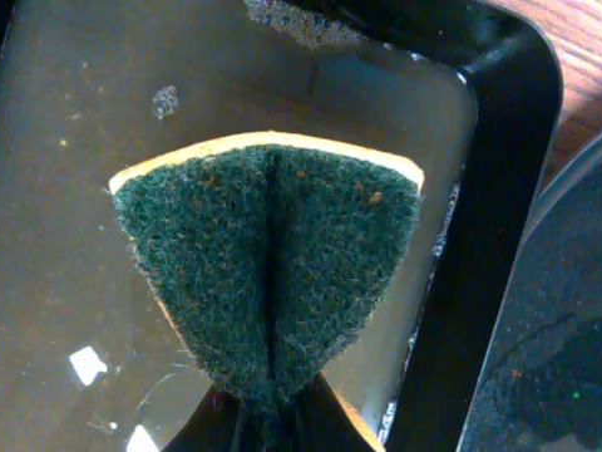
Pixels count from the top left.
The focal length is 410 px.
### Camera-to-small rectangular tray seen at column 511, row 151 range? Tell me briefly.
About 15.2 centimetres.

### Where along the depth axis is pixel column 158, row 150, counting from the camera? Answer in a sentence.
The camera is 14.4 centimetres from pixel column 158, row 150.

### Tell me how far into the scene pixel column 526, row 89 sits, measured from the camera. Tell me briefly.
Maybe 14.5 centimetres.

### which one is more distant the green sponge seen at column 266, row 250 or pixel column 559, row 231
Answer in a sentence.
That's pixel column 559, row 231.

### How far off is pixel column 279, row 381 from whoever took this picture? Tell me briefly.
7.1 centimetres from the camera.

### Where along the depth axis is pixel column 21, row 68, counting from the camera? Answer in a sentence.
I'd say 13.0 centimetres.

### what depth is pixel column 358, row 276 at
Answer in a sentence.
I'd say 7.2 centimetres.

